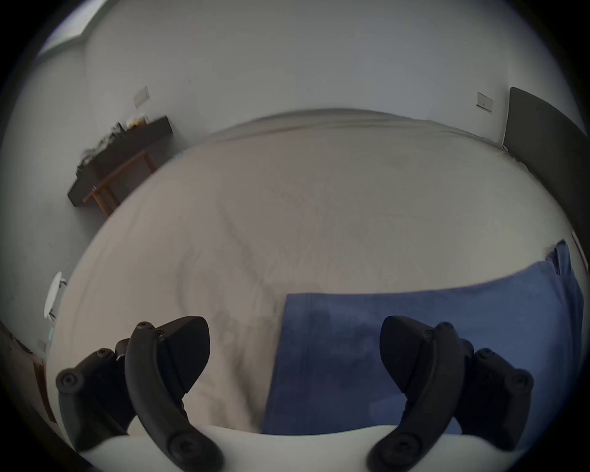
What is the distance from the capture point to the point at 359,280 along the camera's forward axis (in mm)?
135

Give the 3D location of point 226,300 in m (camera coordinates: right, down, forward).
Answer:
(-0.060, 0.055, 0.138)

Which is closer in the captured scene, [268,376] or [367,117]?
[268,376]

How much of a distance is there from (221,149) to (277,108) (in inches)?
18.81

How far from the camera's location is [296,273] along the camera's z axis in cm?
14.9

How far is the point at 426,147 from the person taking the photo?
33.3 centimetres

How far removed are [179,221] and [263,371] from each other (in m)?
0.242

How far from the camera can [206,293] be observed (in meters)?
0.144

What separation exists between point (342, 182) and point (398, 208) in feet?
0.292

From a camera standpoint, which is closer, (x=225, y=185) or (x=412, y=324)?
(x=412, y=324)

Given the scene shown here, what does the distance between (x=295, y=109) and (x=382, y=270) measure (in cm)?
91.2

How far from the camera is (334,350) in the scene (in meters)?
0.094

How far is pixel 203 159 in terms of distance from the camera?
1.503ft

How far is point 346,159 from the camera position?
29.8cm

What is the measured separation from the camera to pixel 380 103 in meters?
0.641

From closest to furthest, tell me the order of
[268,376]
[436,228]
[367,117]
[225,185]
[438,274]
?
[268,376]
[438,274]
[436,228]
[225,185]
[367,117]

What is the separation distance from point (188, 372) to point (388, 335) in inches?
4.19

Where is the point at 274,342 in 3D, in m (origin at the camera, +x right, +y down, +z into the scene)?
(-0.015, 0.076, 0.110)

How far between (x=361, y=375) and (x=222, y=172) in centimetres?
39.5

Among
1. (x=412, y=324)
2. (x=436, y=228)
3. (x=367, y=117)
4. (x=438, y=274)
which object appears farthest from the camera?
(x=367, y=117)

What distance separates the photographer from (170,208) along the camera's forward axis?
0.274 metres

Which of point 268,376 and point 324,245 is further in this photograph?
point 324,245

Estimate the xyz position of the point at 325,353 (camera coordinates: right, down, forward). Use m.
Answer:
(0.019, 0.074, 0.094)
